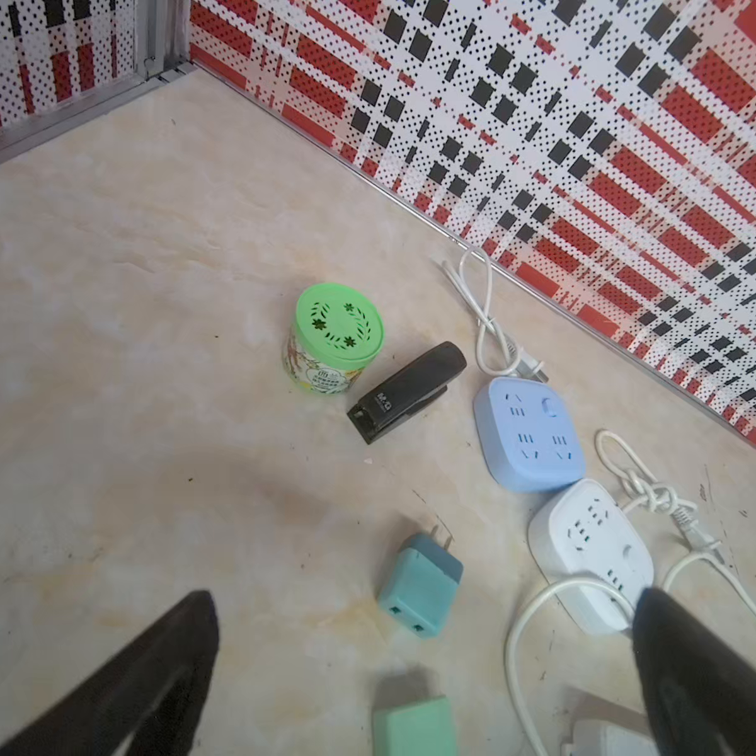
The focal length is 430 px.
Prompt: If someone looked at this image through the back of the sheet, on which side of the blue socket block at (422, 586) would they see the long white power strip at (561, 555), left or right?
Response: left

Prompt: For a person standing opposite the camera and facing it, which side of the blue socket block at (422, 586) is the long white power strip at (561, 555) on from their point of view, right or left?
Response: left

